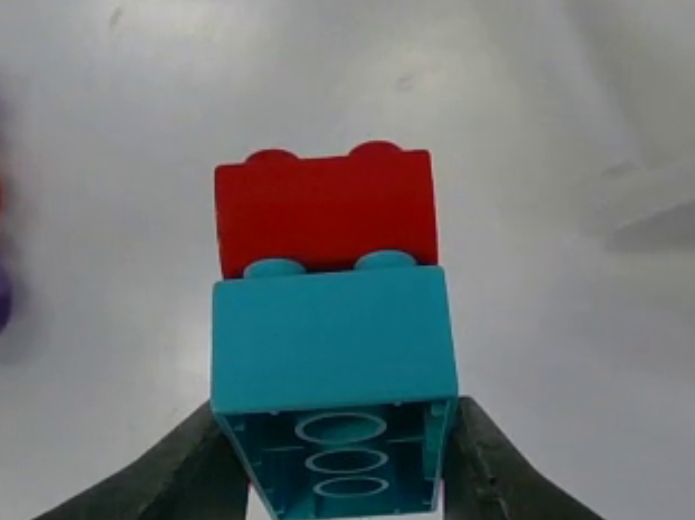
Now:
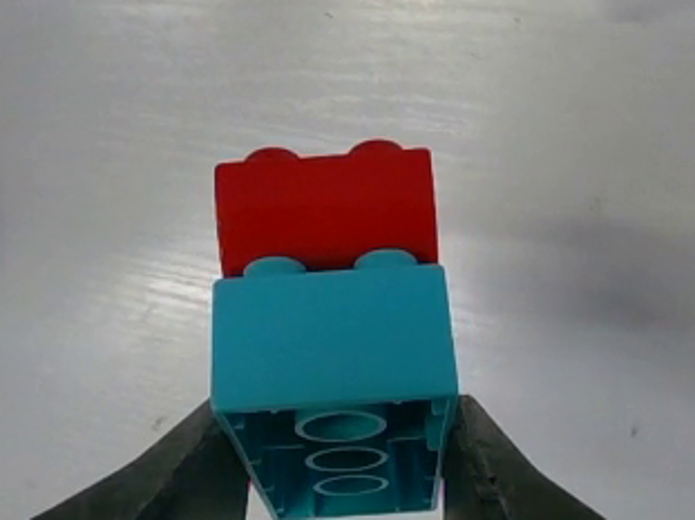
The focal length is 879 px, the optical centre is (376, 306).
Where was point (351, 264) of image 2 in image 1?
moved
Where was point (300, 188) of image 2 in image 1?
moved
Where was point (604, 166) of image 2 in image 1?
[565, 338]
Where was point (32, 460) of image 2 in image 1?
out of view
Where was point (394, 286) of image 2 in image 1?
moved
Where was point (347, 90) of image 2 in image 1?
hidden
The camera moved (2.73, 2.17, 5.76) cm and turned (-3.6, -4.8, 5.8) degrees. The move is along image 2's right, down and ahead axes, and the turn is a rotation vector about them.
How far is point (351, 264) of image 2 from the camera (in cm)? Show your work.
In image 1: it moved, so can't triangulate
Depth by eye ≈ 12.7 cm
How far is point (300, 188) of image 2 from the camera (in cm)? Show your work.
In image 1: it moved, so can't triangulate
Depth by eye ≈ 12.6 cm
